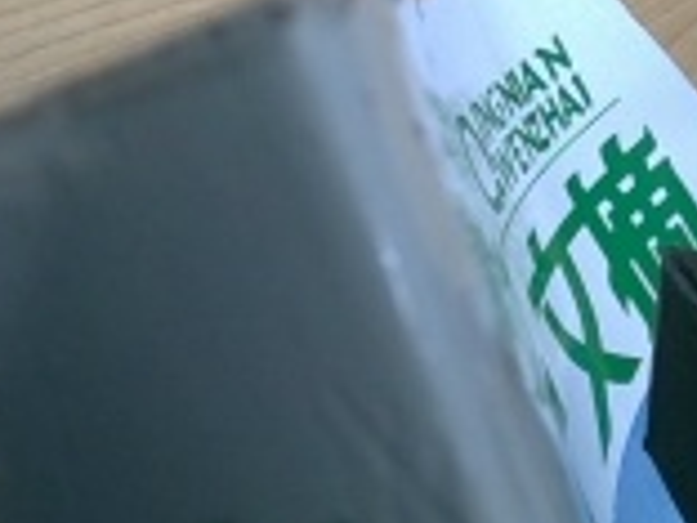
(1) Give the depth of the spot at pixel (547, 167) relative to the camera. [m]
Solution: I'd estimate 0.167 m.
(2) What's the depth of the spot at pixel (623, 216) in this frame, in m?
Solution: 0.168 m from the camera.
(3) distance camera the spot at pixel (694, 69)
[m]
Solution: About 0.234 m from the camera.
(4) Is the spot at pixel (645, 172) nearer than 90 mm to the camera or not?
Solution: no
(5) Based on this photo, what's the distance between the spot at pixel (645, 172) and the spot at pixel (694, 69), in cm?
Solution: 7.6 cm
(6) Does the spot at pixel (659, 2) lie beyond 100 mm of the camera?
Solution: yes
